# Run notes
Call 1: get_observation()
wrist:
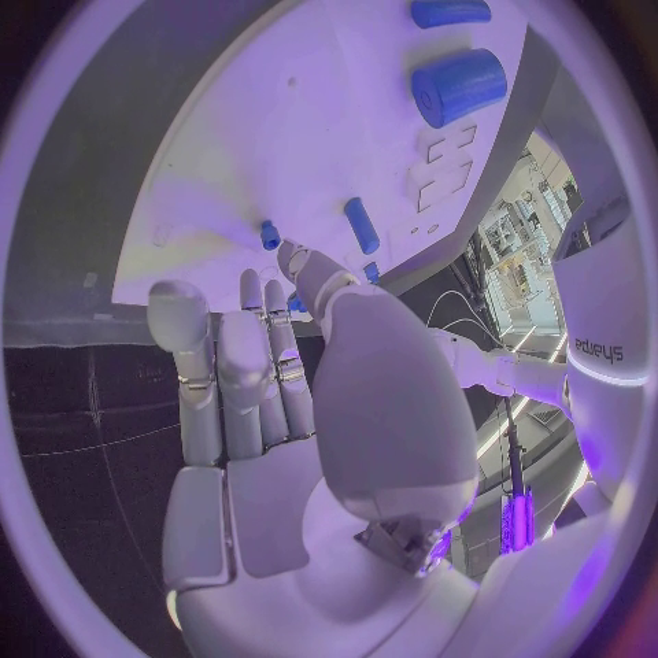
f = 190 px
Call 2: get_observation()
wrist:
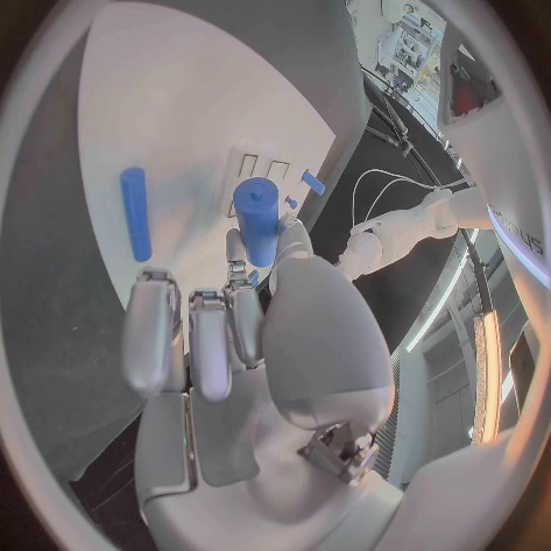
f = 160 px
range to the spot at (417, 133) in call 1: 4.2 inches
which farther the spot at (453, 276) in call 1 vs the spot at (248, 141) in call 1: the spot at (453, 276) in call 1
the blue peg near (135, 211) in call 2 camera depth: 2.5 inches
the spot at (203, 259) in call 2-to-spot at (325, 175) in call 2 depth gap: 8.8 inches
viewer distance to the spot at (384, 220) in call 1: 7.9 inches
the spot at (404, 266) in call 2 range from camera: 31.6 inches
